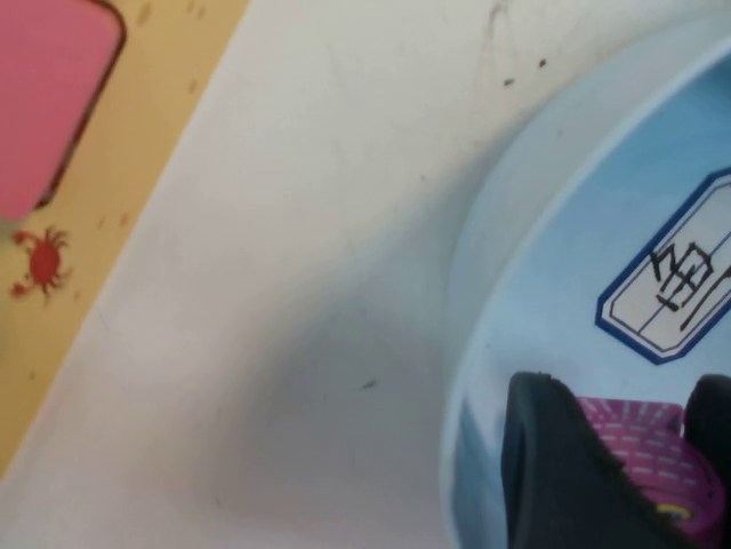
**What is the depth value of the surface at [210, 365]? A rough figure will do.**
14 centimeters

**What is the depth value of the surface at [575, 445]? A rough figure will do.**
9 centimeters

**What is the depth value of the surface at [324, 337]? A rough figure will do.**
14 centimeters

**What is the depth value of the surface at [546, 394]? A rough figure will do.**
10 centimeters

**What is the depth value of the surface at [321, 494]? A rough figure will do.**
15 centimeters

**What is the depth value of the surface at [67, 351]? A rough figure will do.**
14 centimeters

